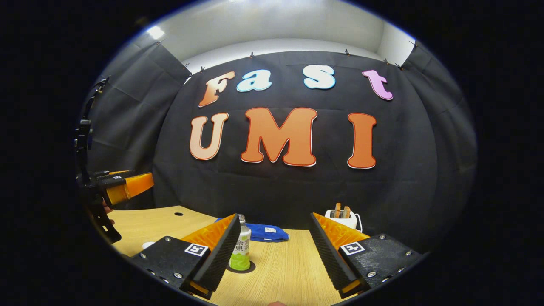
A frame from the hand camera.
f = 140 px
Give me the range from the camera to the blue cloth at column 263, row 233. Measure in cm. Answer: 45.8
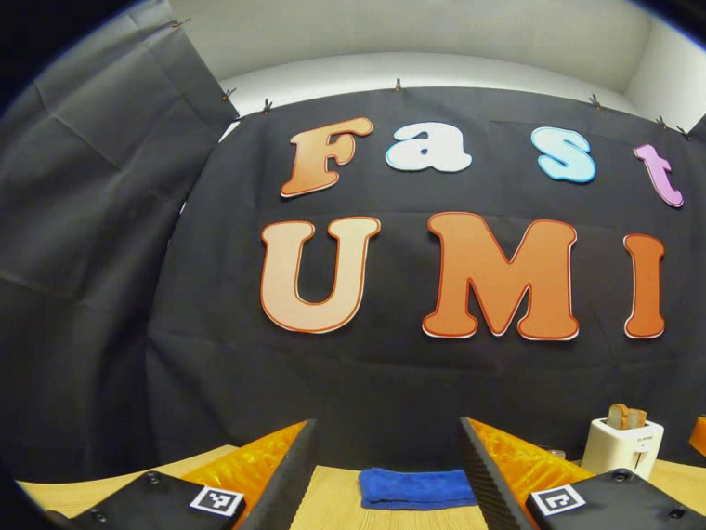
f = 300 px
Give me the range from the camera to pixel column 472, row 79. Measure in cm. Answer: 88.7
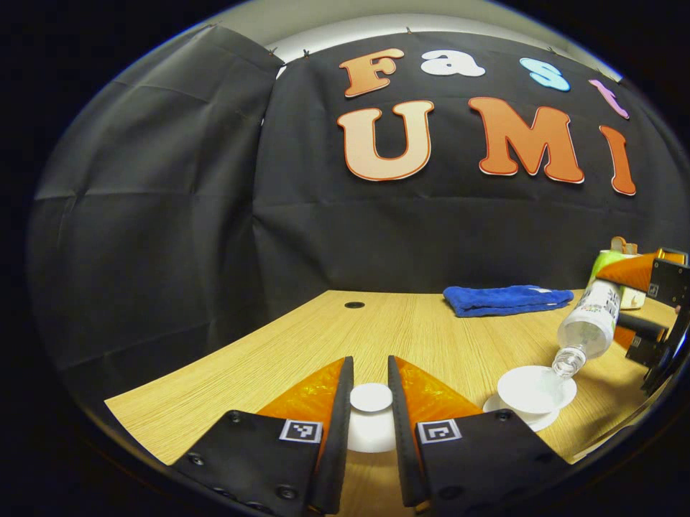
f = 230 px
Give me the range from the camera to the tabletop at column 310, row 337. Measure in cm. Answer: 42.5
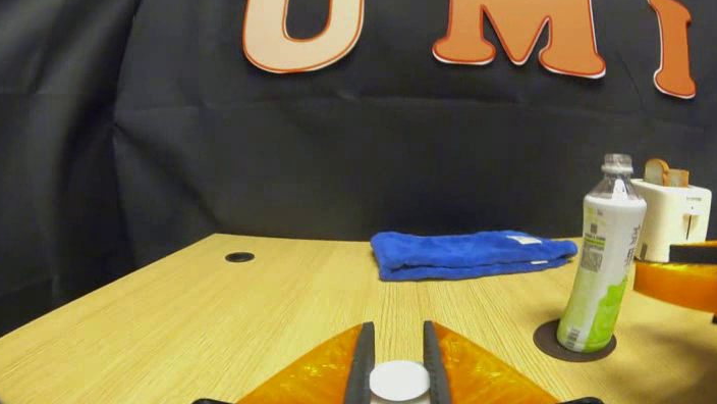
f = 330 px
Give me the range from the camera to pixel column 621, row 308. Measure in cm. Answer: 30.3
